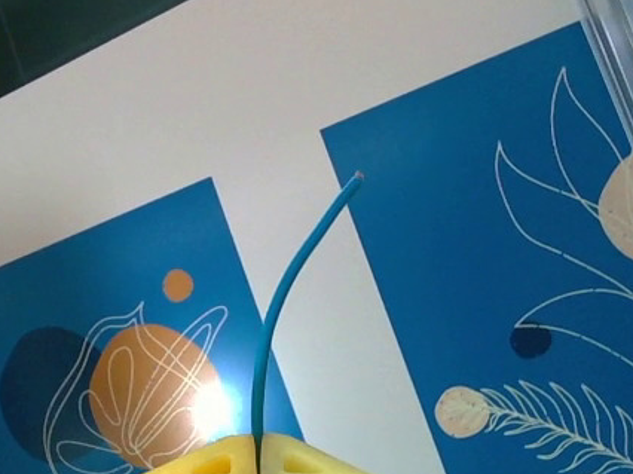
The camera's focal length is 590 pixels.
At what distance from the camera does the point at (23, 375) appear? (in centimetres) about 65.2 cm
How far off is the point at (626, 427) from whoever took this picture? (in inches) about 21.8 in
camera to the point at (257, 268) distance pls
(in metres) about 0.608 m
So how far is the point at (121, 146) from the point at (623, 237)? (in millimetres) about 507 mm
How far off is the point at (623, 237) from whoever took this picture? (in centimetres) about 55.4 cm
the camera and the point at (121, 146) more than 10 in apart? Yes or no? yes
